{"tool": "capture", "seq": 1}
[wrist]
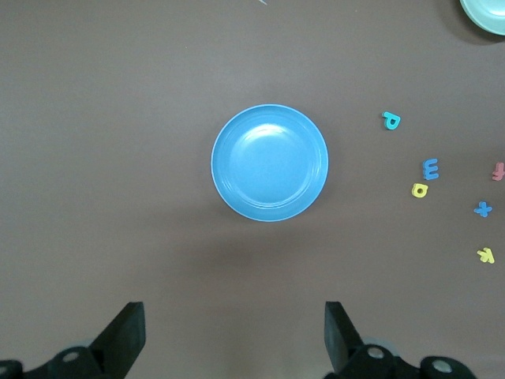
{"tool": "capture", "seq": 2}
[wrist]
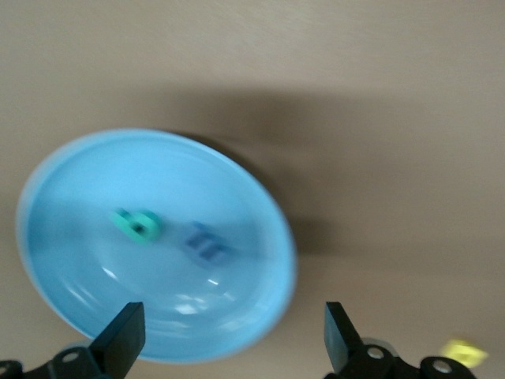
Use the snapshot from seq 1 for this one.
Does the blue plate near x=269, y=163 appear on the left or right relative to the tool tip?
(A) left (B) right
(B)
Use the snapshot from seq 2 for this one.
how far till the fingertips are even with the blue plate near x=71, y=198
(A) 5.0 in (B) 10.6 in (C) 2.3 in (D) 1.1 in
(C)
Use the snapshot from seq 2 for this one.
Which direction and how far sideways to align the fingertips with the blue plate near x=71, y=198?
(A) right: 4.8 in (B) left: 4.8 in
(B)
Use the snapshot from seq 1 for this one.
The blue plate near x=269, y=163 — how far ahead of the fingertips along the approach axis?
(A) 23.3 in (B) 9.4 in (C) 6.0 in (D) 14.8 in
(D)
